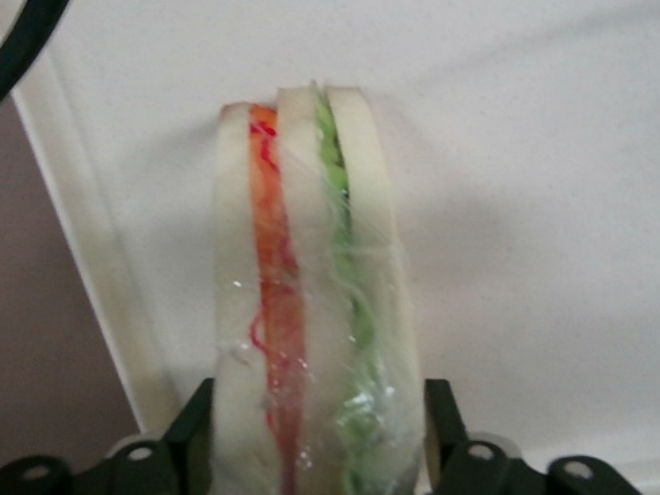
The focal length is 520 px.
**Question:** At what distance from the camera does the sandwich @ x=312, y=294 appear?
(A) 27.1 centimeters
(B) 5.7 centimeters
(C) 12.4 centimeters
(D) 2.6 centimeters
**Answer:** C

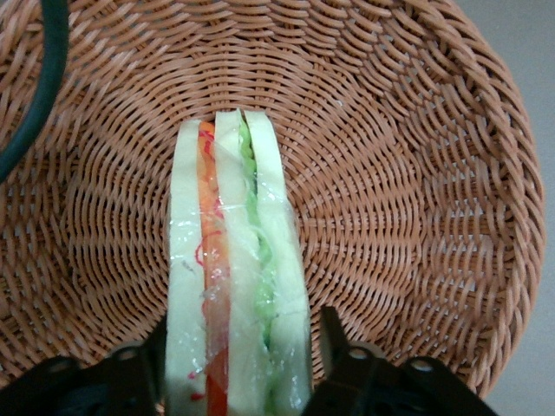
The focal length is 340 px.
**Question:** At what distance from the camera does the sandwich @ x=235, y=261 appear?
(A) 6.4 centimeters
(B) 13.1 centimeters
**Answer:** B

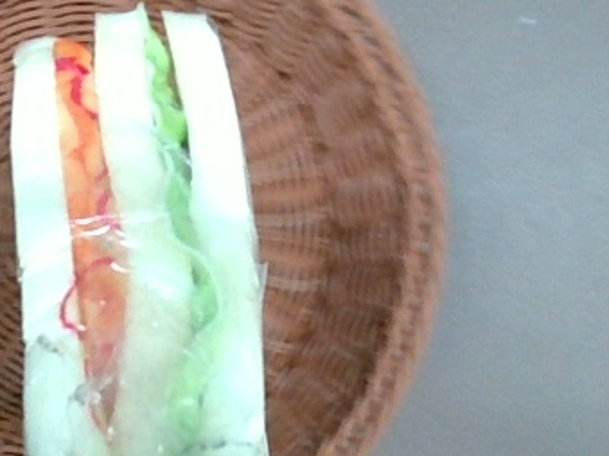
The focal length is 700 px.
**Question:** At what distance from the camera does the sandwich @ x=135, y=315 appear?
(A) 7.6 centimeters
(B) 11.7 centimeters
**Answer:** B

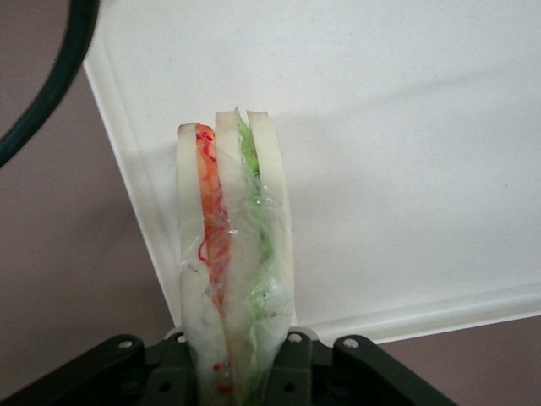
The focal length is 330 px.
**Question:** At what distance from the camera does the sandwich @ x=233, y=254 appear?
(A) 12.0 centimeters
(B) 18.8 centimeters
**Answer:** A

